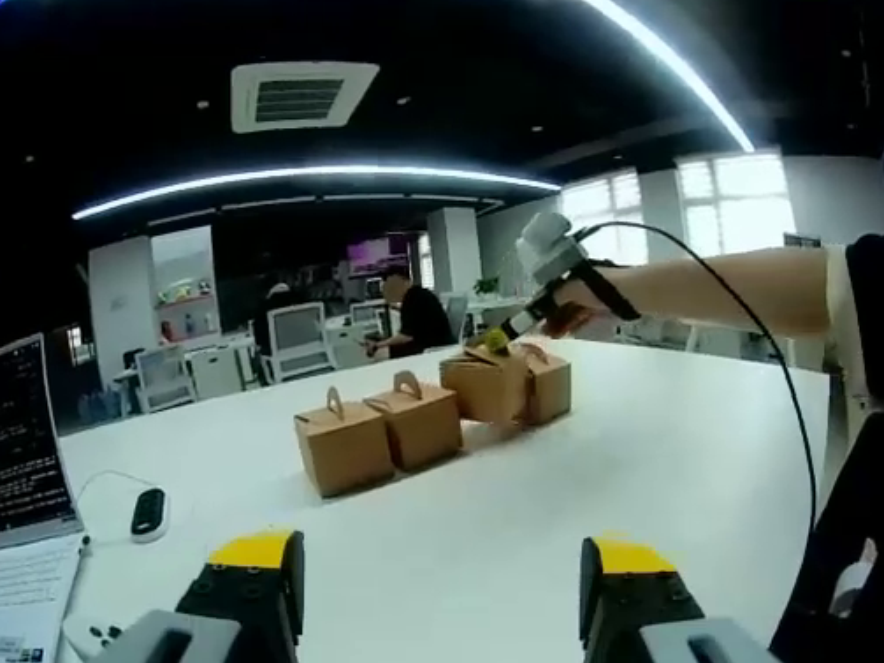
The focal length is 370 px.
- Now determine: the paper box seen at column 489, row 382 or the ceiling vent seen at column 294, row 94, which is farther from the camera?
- Farther: the ceiling vent
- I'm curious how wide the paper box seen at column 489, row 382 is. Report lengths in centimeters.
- Approximately 11.9 cm.
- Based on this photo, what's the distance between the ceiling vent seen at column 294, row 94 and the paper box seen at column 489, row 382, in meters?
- 2.472 m
